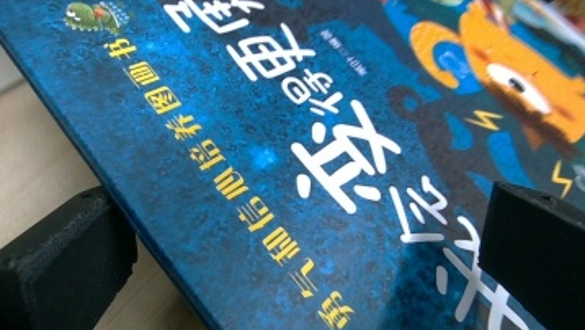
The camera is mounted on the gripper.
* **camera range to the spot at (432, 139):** 12.6 cm
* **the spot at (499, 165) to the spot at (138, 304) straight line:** 14.0 cm
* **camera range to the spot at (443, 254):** 9.6 cm
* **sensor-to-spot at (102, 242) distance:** 6.9 cm
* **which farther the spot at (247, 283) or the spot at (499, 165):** the spot at (499, 165)
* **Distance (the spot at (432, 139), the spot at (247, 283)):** 8.6 cm
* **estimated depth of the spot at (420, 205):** 10.3 cm
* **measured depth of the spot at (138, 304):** 11.9 cm
